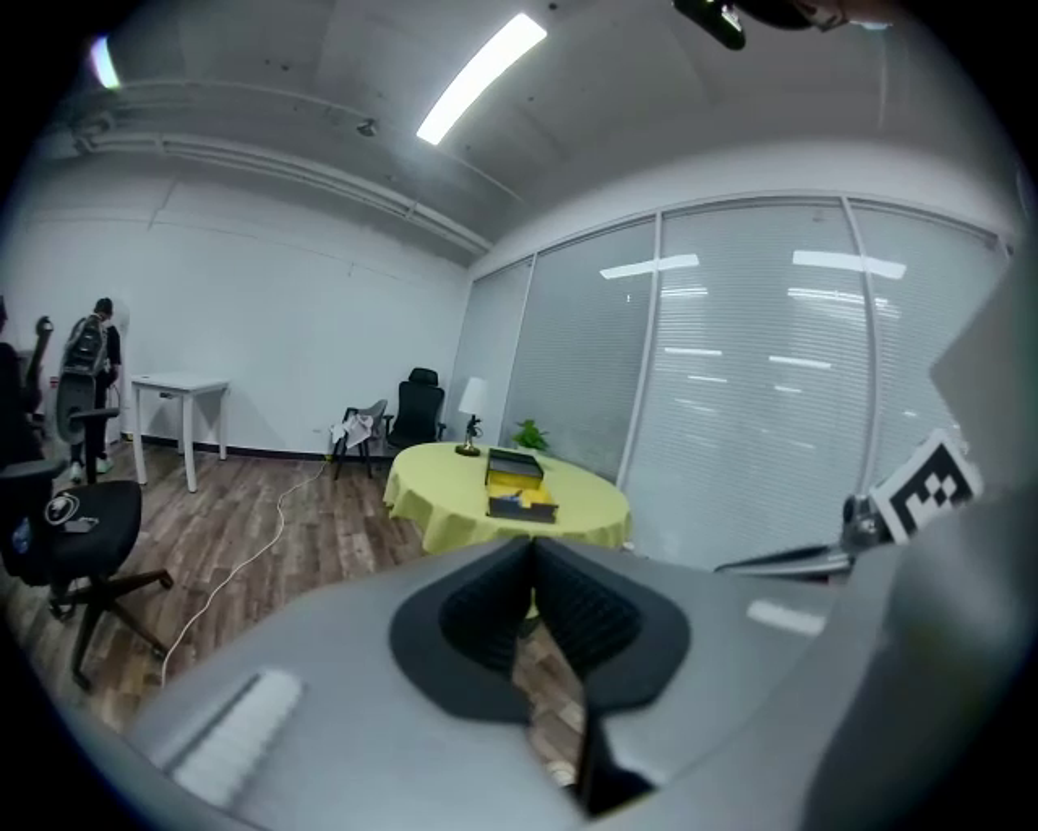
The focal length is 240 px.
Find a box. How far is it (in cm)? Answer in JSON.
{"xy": [503, 481], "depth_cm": 85.2}
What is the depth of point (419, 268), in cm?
253.3
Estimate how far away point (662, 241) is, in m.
1.160
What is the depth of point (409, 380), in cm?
267.4
